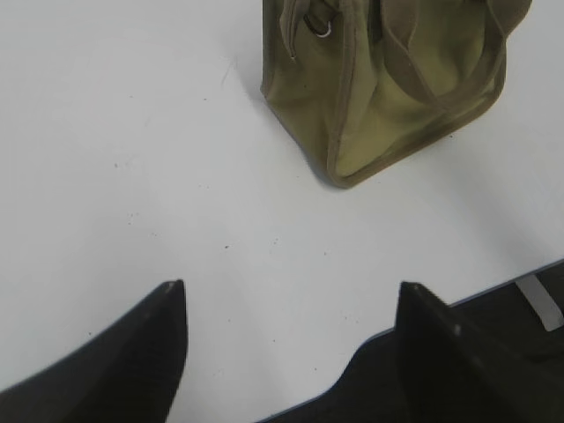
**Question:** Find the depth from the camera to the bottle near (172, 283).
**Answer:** not in view

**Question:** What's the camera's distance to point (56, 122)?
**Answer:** roughly 0.453 m

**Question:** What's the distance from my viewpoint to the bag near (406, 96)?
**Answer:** roughly 0.377 m

